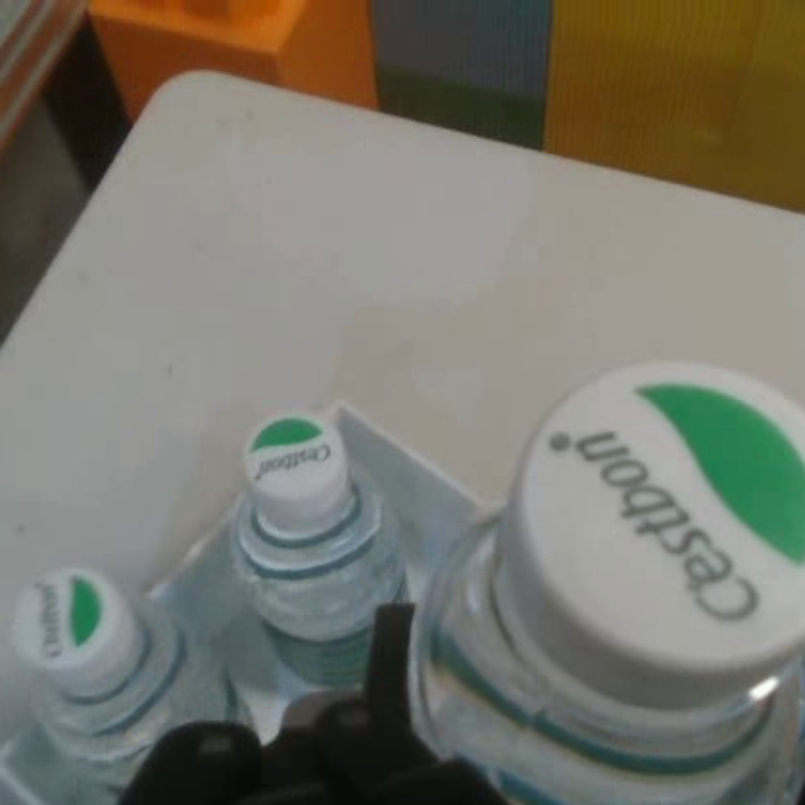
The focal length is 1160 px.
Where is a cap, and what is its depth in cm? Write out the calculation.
Pixel: (77, 634)
Opposite edges: (38, 578), (112, 689)
Size in pixels = sqrt((112 - 38)**2 + (689 - 578)**2) = 133 px
Real size ~ 4.1 cm
Depth = focal length * real size / size in pixels = 1160 * 4.1 / 133 = 35.8 cm
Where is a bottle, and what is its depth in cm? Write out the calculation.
Pixel: (317, 536)
Opposite edges: (244, 586), (389, 511)
Size in pixels = sqrt((389 - 244)**2 + (586 - 511)**2) = 163 px
Real size ~ 5.7 cm
Depth = focal length * real size / size in pixels = 1160 * 5.7 / 163 = 40.6 cm
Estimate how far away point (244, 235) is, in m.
0.636
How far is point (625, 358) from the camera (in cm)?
57.9
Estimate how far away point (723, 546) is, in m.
0.114
